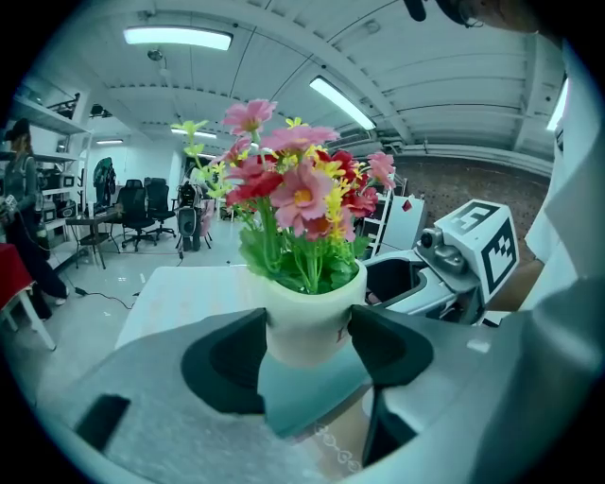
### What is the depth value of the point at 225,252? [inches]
92.5 inches

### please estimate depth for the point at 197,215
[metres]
1.971 metres

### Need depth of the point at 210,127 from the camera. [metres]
2.978 metres

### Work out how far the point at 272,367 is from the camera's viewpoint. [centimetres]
18.2 centimetres

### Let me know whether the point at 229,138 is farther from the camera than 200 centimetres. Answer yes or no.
Yes

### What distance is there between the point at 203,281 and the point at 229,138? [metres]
5.121 metres

